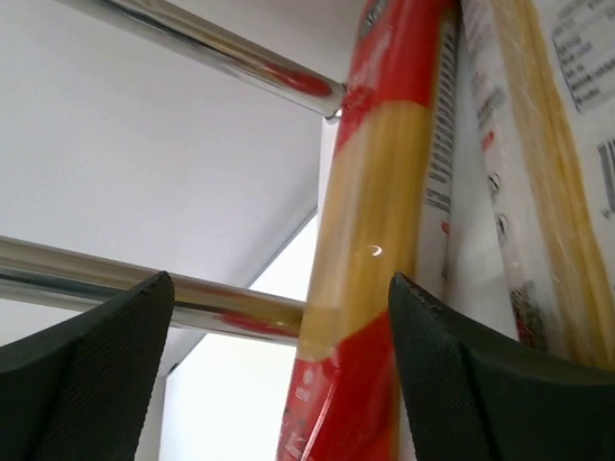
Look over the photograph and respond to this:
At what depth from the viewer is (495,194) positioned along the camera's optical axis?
14.3 cm

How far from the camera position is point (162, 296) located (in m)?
0.134

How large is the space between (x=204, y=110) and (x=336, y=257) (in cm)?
23.1

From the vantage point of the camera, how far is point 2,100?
344 millimetres

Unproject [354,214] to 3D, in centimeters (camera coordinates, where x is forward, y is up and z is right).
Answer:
(20.2, 0.7, 2.1)

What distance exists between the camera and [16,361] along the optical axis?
7.2 centimetres

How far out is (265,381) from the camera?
17.70 inches

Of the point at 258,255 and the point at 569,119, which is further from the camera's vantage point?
the point at 258,255

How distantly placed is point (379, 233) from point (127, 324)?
111 millimetres

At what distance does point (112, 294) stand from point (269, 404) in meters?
0.288

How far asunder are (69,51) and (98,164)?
0.389 feet

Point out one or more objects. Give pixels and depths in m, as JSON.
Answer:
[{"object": "red-ended pack", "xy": [369, 289], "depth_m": 0.179}]

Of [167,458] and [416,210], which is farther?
[167,458]

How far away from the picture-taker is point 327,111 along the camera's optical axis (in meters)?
0.304

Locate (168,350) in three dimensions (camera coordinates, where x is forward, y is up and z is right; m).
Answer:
(0.766, -0.210, -0.243)

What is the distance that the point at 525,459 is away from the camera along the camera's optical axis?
0.063 metres

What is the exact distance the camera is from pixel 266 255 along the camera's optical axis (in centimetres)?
56.4
